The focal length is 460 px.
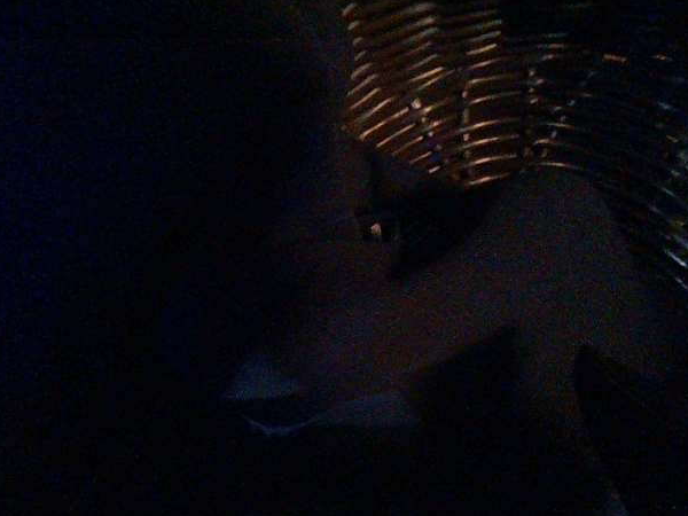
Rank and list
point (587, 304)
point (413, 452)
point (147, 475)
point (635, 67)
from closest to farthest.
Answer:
point (147, 475)
point (413, 452)
point (587, 304)
point (635, 67)

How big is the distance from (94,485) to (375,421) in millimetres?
52

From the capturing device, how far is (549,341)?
0.368 feet

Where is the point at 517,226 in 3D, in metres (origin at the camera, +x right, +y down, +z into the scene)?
(0.044, -0.008, 0.116)

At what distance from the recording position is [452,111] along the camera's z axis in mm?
248

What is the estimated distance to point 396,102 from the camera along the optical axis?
0.244 metres

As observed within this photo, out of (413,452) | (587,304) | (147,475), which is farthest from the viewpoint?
(587,304)

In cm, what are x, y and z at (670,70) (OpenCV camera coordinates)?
(14.5, -8.4, 20.4)

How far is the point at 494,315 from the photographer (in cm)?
10.6

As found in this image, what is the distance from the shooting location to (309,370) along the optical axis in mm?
85

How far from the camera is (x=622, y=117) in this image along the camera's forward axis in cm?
22.4

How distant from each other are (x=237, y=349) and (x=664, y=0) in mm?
220

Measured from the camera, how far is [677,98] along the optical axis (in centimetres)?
20.8

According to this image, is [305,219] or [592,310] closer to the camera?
[305,219]

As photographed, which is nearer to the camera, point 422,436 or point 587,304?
point 422,436

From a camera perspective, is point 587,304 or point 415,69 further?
point 415,69

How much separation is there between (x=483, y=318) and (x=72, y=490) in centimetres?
8.3

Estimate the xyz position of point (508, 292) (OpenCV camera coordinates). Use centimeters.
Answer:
(3.9, 0.8, 10.9)

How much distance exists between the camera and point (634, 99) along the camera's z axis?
0.218m

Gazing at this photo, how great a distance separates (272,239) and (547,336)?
0.071m

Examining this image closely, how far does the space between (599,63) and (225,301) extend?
220 mm

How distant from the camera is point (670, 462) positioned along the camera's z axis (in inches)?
2.95
